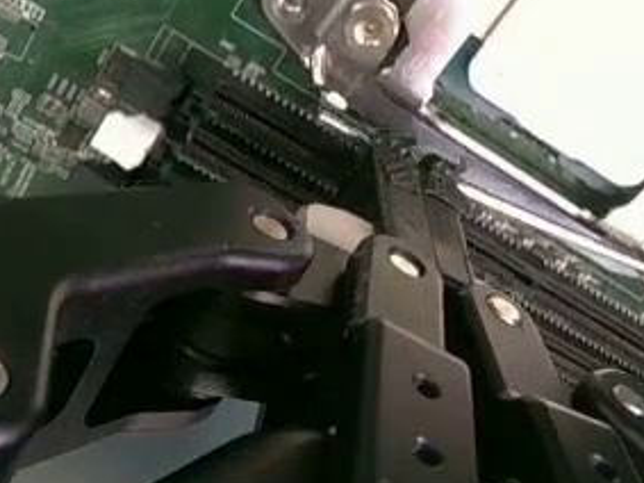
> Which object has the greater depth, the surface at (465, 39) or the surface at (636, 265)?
The surface at (636, 265)
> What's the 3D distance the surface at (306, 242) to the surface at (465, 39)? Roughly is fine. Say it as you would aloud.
Five centimetres
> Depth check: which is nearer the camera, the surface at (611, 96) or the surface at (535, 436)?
The surface at (535, 436)
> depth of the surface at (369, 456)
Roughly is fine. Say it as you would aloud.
Eight centimetres
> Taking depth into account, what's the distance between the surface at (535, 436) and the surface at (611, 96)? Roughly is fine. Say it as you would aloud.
Seven centimetres
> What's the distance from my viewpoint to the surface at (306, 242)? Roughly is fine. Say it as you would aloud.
Eleven centimetres
